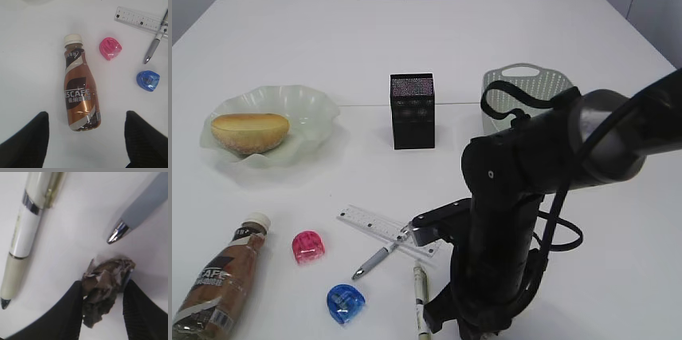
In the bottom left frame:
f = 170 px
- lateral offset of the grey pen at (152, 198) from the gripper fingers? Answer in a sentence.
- The side offset from the fingertips to the grey pen at (152, 198) works out to 2.4 cm right.
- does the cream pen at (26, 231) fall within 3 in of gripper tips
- Yes
